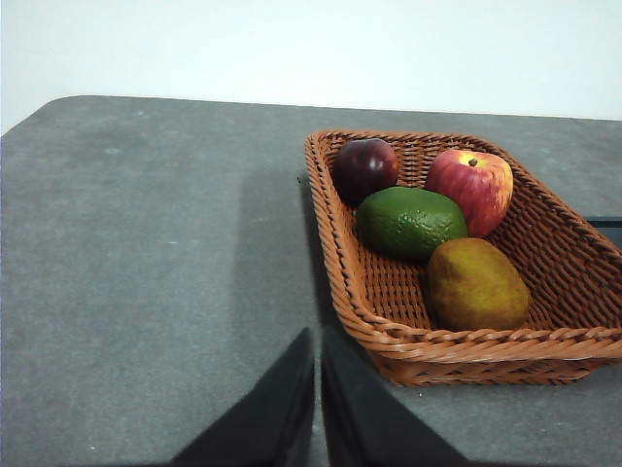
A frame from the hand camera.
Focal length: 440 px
the green fruit at column 402, row 223 width across = 5.6 cm.
the green fruit at column 402, row 223 long side = 8.5 cm.
